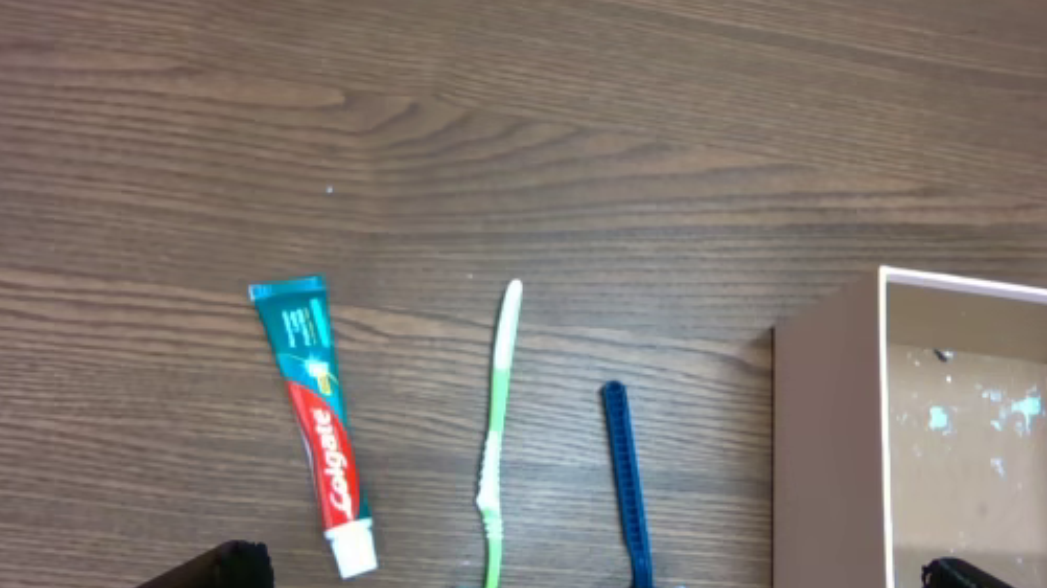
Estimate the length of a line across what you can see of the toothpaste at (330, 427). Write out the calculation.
Real size: about 14.3 cm
Edge pixels: (284, 281), (375, 569)
Size in the image = sqrt((375 - 284)^2 + (569 - 281)^2) = 302 px
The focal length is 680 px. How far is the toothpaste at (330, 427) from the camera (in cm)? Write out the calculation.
Distance from the camera = focal length * real size / size in the image = 680 * 14.3 / 302 = 32.2 cm
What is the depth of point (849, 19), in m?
0.449
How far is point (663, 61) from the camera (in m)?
0.412
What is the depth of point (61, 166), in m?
0.330
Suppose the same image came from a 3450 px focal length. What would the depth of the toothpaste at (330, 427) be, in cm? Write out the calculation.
Distance from the camera = focal length * real size / size in the image = 3450 * 14.3 / 302 = 163.4 cm
